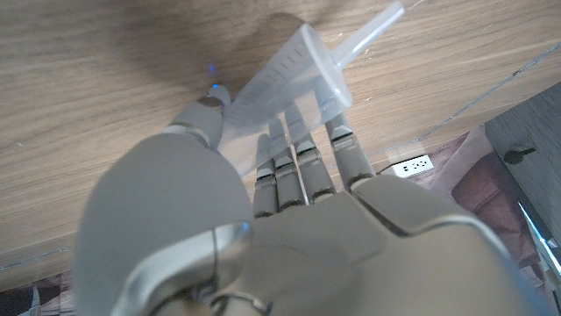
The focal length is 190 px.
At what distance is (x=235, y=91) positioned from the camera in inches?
5.64

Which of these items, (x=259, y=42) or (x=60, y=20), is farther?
(x=259, y=42)

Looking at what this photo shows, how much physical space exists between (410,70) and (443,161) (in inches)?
27.03

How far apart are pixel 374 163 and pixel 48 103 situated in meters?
0.593

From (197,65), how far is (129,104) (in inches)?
2.05

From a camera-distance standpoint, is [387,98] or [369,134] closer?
[387,98]

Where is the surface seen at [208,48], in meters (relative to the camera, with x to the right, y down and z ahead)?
(-0.038, -0.059, 0.109)

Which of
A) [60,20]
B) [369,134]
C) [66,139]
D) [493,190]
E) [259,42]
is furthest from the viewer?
[493,190]

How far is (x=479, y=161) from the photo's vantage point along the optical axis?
64.8 centimetres

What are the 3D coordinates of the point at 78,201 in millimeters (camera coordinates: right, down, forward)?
(-222, 39, 219)

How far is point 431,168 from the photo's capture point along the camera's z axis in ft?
2.117

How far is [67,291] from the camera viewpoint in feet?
1.890

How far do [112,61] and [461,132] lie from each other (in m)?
0.714

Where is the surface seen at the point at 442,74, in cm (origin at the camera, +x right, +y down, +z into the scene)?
(18.1, -8.9, 21.2)

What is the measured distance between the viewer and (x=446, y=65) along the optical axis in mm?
199

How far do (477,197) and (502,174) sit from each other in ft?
0.319

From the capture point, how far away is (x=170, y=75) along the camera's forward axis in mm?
116

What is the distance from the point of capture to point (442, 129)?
1.404 feet

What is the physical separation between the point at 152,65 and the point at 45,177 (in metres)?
0.151

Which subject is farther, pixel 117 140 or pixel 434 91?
pixel 434 91

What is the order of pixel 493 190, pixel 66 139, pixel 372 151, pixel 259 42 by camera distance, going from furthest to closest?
pixel 493 190
pixel 372 151
pixel 66 139
pixel 259 42

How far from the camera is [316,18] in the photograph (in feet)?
0.368

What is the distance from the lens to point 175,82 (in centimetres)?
12.2
